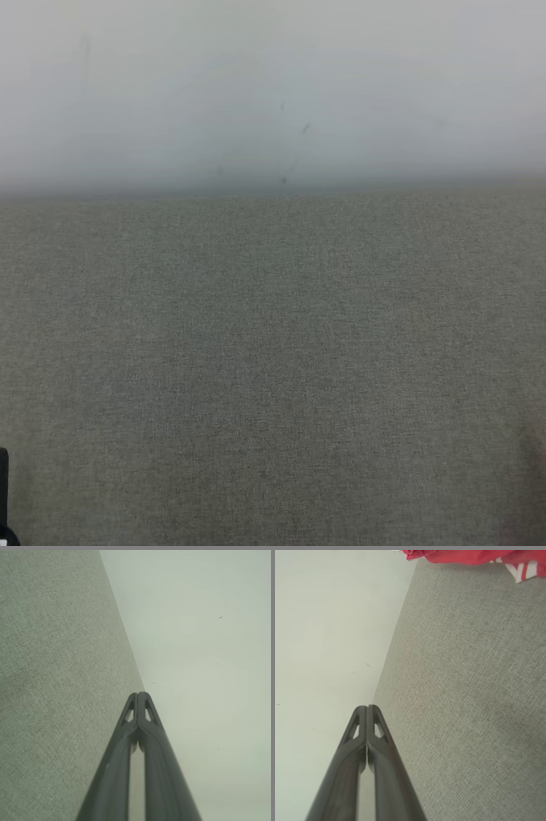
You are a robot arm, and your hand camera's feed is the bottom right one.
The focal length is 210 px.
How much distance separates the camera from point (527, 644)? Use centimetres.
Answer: 16.9 centimetres.
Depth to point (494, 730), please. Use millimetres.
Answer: 178 millimetres.
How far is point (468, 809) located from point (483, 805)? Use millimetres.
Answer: 16 millimetres.
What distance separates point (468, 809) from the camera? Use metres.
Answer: 0.180 metres.
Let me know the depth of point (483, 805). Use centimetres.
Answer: 17.0 centimetres.
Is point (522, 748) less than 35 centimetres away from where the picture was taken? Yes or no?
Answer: Yes.
